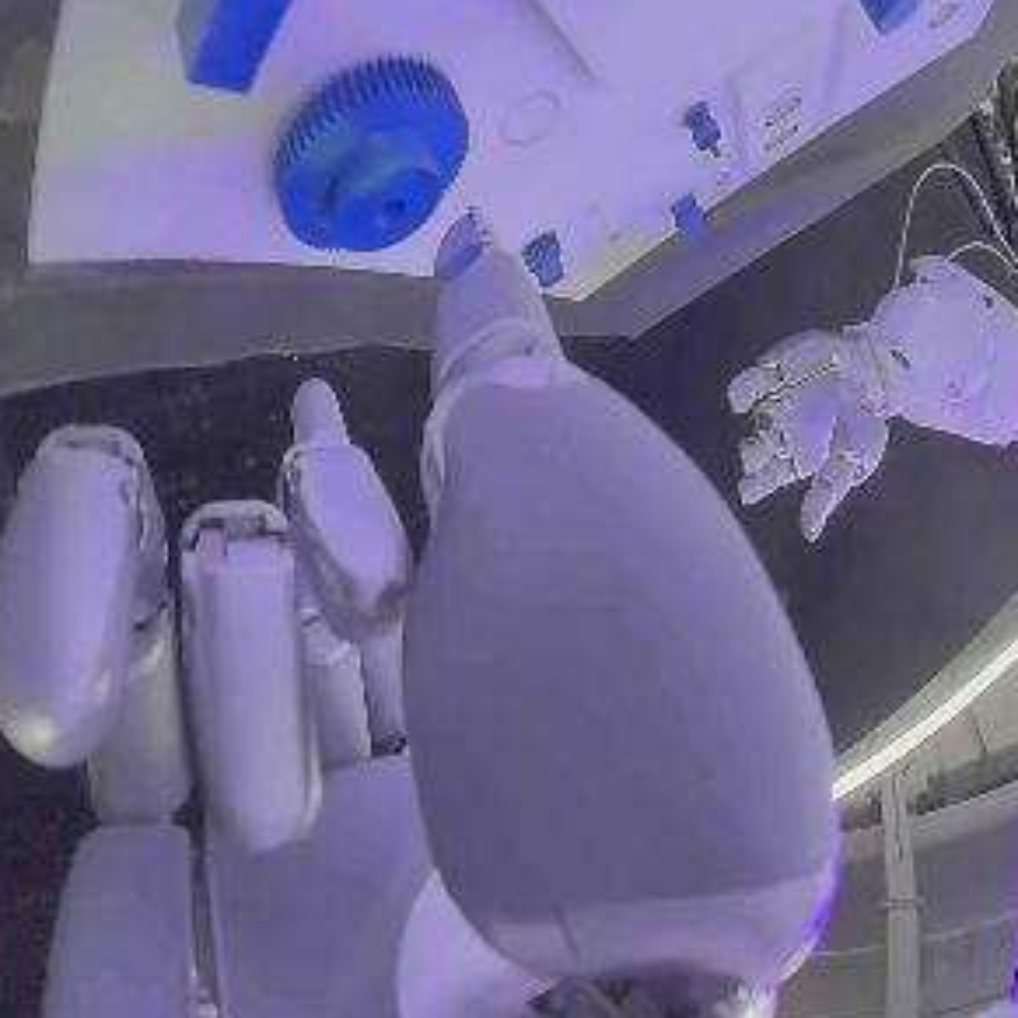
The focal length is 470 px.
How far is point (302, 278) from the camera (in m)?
0.182
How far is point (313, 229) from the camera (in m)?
0.126
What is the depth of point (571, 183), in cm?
20.4
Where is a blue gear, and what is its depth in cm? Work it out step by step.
Location: (362, 166)
Edge pixels: (314, 244), (425, 66)
Span in the image = √((425 − 314)² + (244 − 66)²) = 210 px
True span ≈ 5.1 cm
Distance from the camera = focal length × true span ÷ span in the image = 470 × 5.1 ÷ 210 = 11.4 cm
